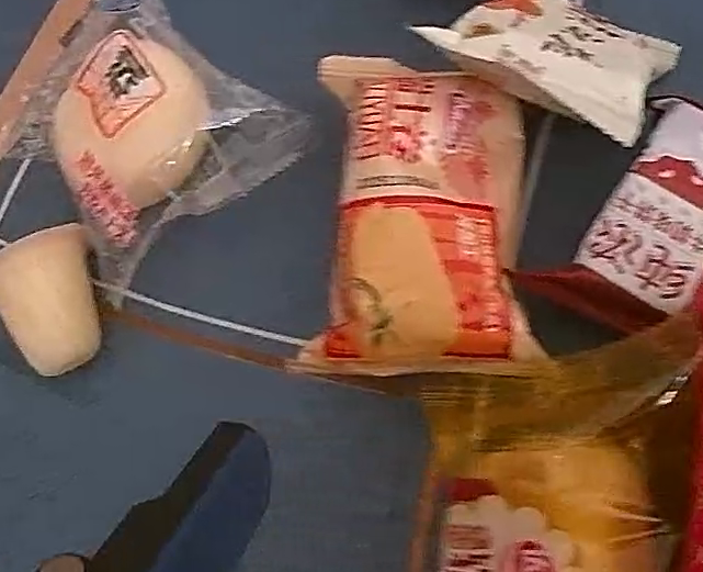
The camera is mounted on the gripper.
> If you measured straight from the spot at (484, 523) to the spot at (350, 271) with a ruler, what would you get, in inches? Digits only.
2.7
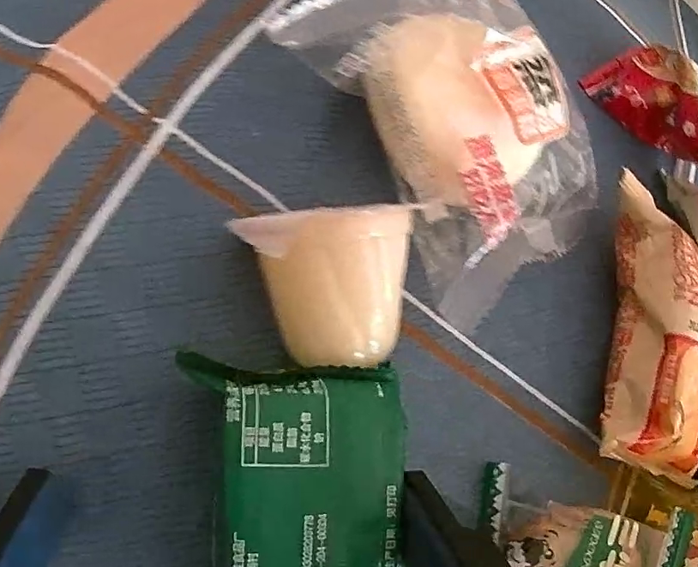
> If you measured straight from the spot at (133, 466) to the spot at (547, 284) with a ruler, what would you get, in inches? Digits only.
5.2
